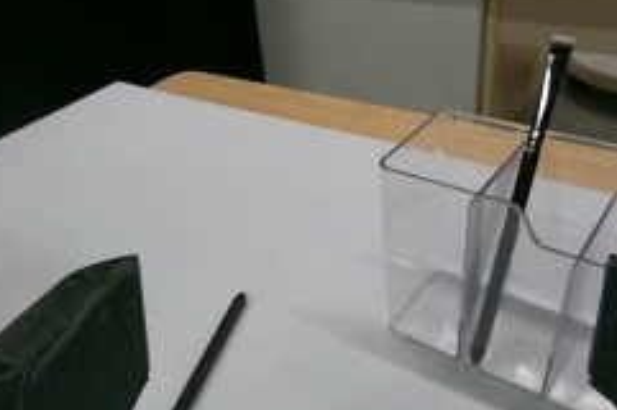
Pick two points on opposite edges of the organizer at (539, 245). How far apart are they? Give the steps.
Actual size ≈ 11.3 cm
Endpoints: (485, 372), (586, 140)
Size in the image = √((586 - 485)² + (372 - 140)²) = 253 px
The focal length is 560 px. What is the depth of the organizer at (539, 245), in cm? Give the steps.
Distance = focal length × actual size / size in the image = 560 × 11.3 / 253 = 25.0 cm
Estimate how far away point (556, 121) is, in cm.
168.7
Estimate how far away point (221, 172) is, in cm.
44.6
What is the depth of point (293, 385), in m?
0.274
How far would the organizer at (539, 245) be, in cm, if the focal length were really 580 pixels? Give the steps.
Distance = focal length × actual size / size in the image = 580 × 11.3 / 253 = 25.9 cm
